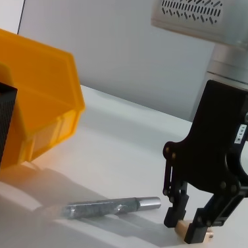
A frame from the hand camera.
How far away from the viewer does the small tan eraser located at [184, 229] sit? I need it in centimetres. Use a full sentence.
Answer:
The camera sees the small tan eraser located at [184, 229] at a depth of 38.9 centimetres.
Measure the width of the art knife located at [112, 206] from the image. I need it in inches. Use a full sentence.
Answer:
Width-wise, the art knife located at [112, 206] comes in at 0.6 inches.
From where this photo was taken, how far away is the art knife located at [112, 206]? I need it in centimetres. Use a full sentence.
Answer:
The estimated depth of the art knife located at [112, 206] from the camera is 40.0 centimetres.
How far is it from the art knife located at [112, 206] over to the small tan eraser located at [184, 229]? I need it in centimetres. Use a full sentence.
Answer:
Going straight from the art knife located at [112, 206] to the small tan eraser located at [184, 229] covers 7.3 centimetres.
